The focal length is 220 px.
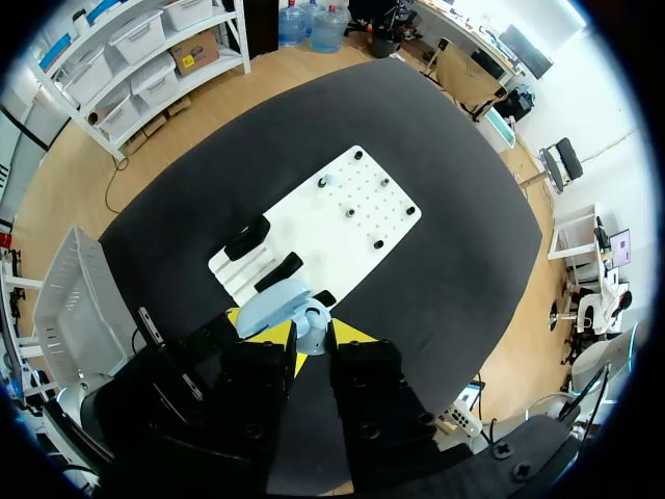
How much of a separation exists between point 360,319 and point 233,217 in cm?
23.2

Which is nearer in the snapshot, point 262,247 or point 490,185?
point 262,247

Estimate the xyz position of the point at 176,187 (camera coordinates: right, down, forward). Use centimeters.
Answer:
(-23.4, -9.0, 29.6)

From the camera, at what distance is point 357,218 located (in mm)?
313

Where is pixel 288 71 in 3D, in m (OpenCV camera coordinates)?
(-0.234, -1.284, 1.264)

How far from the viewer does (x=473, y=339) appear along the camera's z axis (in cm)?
31.0

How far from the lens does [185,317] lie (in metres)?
0.264

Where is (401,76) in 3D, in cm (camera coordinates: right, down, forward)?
(20.5, -41.7, 40.5)

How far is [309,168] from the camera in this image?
0.327 m

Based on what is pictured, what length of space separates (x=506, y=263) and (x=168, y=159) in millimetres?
1614

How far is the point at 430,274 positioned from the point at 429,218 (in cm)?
9.4

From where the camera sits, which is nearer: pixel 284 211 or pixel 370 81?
pixel 284 211

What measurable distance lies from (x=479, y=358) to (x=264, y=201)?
49.3cm

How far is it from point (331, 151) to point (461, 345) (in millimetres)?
413

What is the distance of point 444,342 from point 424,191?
0.264 metres

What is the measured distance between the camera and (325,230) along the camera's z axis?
304 mm

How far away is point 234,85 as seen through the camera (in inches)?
46.96

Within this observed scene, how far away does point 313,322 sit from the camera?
0.112 metres

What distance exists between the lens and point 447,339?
1.000ft

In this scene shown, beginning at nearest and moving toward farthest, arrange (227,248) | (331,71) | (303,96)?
(227,248) → (303,96) → (331,71)

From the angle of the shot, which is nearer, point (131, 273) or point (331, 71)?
point (131, 273)

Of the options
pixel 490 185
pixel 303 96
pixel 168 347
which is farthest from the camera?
pixel 490 185

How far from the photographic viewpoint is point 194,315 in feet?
0.877
